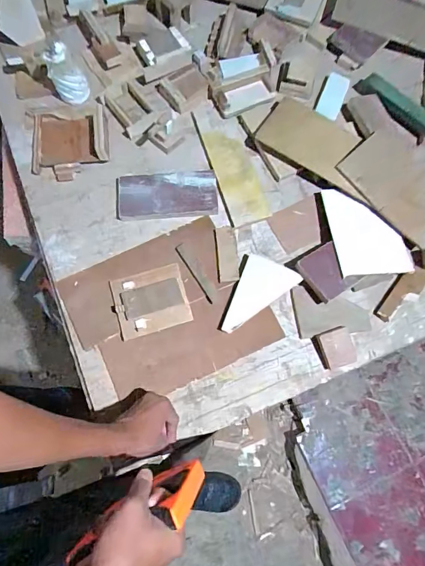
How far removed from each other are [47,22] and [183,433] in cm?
99.4

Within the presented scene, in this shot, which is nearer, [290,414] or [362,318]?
[362,318]

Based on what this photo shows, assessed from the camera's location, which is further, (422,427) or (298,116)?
(422,427)

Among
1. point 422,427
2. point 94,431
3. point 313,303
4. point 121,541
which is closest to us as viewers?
point 121,541

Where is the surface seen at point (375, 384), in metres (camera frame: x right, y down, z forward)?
(0.547, 0.339, 1.228)

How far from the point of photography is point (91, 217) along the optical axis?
0.735 m

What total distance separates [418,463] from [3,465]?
1220 millimetres

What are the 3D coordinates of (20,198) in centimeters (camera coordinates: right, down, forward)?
(-42.6, -18.9, 81.3)

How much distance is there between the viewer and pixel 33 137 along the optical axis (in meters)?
0.792

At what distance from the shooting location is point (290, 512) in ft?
3.925

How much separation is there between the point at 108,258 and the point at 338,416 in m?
0.919

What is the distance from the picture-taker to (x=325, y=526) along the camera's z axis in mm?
1127

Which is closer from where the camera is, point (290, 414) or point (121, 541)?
point (121, 541)

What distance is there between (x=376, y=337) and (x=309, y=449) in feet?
2.162

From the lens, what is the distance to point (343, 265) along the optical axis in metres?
0.678

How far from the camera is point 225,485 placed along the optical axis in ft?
3.968

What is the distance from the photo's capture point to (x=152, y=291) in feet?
2.206

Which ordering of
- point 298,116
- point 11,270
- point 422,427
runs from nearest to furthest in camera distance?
point 298,116 < point 422,427 < point 11,270

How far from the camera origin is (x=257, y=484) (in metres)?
1.224

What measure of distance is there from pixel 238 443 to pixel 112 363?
78.8 centimetres

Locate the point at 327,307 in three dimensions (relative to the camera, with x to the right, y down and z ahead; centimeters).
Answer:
(21.3, 4.6, 67.9)

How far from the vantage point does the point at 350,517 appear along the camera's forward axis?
111.4cm

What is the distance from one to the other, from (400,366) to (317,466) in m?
0.433
